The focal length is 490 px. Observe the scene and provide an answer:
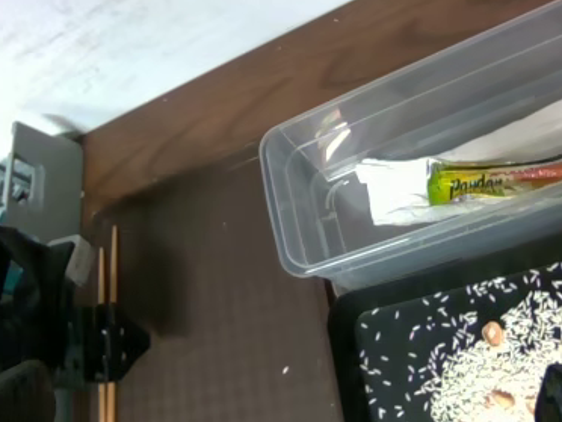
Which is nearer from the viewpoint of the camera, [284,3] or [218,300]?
[218,300]

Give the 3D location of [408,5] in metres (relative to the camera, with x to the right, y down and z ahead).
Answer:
(0.134, -0.216, 0.519)

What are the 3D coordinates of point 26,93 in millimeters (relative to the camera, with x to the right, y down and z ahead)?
(-311, -144, 605)

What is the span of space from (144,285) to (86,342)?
146 millimetres

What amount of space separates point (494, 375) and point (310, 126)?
0.780 feet

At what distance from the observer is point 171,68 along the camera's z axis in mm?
608

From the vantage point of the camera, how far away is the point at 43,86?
0.602 metres

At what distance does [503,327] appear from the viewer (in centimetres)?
36.5

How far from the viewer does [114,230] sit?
0.586 meters

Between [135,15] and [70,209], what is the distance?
0.247 m

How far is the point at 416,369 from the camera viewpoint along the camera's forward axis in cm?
38.3

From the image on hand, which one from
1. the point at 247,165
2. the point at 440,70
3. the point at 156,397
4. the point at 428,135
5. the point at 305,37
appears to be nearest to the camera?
the point at 440,70

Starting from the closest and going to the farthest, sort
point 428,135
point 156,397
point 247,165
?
point 428,135, point 156,397, point 247,165

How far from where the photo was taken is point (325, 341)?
423 mm

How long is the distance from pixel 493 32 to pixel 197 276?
0.349 m

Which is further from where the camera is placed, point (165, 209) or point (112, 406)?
point (165, 209)

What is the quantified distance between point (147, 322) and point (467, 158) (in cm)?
35.5

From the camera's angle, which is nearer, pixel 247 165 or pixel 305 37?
pixel 247 165

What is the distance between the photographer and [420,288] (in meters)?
0.400

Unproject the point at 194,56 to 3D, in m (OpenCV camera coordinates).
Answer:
(-0.104, -0.185, 0.596)

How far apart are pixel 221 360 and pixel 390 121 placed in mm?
270

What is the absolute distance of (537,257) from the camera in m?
0.370

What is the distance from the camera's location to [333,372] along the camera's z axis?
409 millimetres
